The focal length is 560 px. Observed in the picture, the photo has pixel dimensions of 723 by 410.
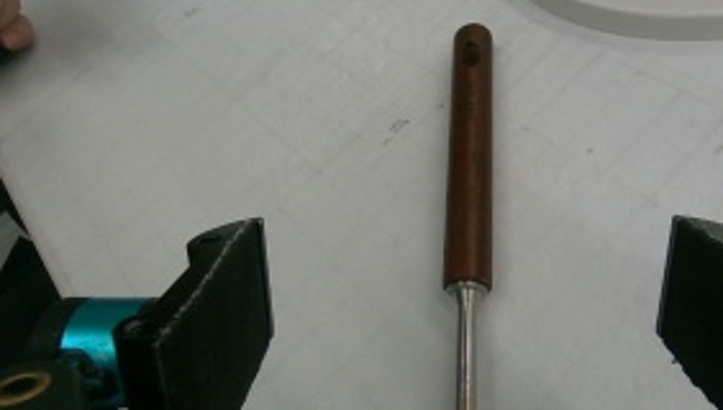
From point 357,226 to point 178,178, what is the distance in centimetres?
10.6

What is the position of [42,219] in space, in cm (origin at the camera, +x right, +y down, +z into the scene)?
(-16.6, 0.8, 30.3)

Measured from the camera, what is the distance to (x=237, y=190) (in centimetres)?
26.4

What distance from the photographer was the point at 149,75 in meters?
0.34

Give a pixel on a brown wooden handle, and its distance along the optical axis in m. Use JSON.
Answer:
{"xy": [467, 155], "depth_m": 0.210}

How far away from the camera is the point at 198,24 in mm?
353

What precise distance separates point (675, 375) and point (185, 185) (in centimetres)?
22.4

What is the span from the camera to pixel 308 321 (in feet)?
0.70

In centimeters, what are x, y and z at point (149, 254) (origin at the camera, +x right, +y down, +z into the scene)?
(-9.6, 2.3, 26.2)

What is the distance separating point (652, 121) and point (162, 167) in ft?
0.75

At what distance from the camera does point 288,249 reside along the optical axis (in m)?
0.23

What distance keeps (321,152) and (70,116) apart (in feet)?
0.59

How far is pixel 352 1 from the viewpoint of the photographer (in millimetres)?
313

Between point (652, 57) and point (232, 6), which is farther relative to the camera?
point (232, 6)

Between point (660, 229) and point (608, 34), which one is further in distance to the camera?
point (608, 34)

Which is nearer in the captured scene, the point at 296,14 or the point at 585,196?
the point at 585,196

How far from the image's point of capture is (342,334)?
0.20 metres

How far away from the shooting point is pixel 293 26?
1.045 ft
